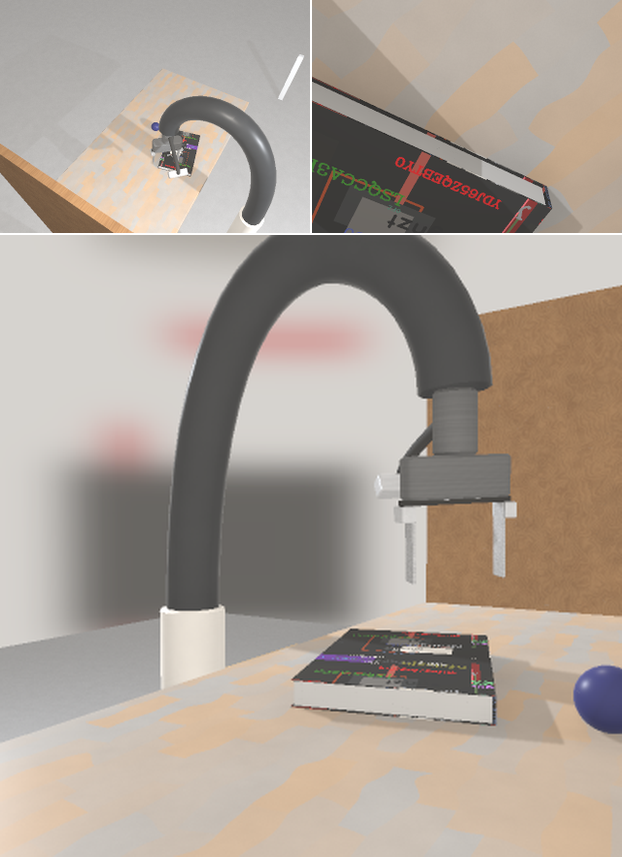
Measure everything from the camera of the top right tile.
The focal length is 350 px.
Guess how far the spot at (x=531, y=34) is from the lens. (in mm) 169 millimeters
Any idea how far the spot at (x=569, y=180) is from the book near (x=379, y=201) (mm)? 108 millimeters
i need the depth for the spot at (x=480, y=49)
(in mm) 174 millimeters
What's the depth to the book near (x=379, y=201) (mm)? 192 millimeters
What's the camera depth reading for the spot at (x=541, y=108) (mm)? 186 millimeters
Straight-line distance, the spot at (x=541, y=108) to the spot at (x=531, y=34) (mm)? 40 millimeters
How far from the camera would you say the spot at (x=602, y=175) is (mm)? 204 millimeters
